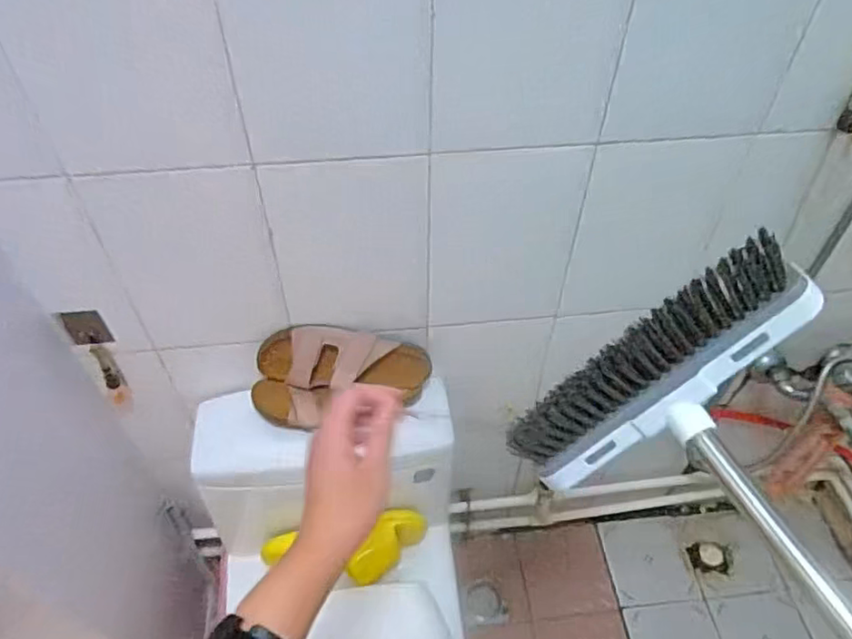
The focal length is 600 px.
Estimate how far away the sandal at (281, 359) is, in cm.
90.1
